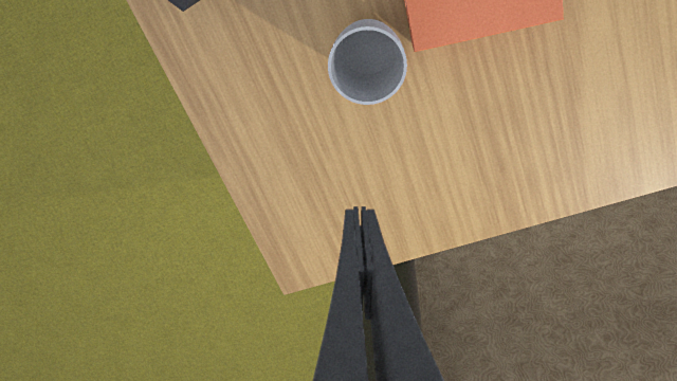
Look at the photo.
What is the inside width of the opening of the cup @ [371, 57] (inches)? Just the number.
2.0
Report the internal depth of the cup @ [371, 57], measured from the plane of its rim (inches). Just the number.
2.0
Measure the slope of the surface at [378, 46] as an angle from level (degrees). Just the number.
0
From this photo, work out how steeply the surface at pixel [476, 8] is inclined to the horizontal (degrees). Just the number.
0
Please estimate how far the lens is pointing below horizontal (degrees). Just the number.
61
